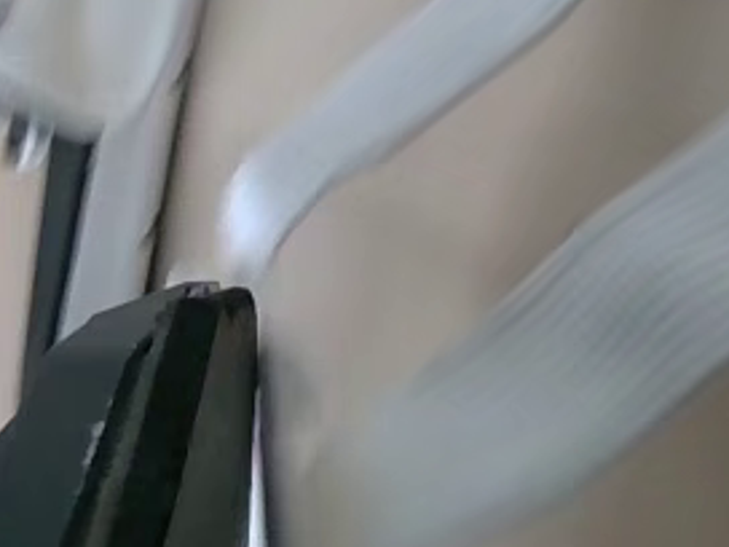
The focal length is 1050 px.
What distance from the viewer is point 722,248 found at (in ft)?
0.290

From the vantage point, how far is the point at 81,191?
1.122ft

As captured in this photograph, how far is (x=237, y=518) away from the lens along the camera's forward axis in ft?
0.284

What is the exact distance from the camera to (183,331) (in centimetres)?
7.9

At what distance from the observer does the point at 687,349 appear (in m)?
0.087

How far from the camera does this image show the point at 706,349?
0.087m

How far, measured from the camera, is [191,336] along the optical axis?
7.9cm

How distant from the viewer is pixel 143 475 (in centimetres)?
6.5

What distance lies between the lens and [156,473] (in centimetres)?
6.6
